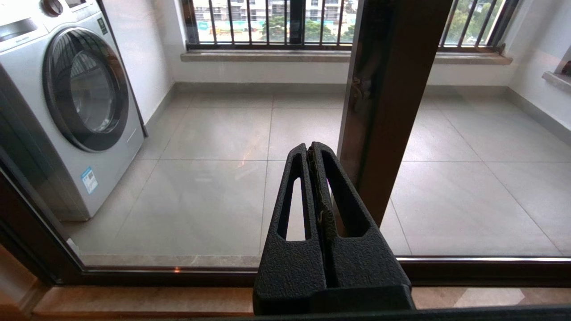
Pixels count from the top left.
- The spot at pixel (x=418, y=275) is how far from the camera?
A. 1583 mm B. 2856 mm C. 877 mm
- C
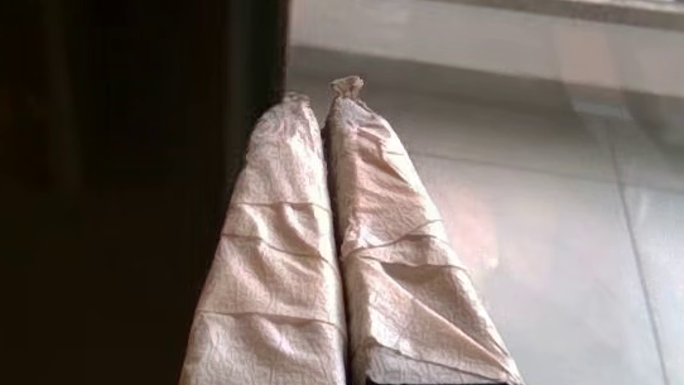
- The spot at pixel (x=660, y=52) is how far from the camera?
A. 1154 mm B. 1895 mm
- B
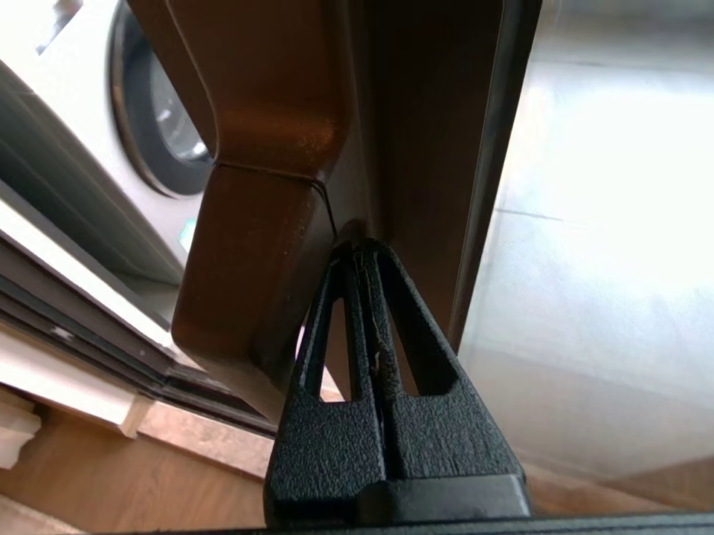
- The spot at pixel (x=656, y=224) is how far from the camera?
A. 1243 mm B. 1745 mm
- A
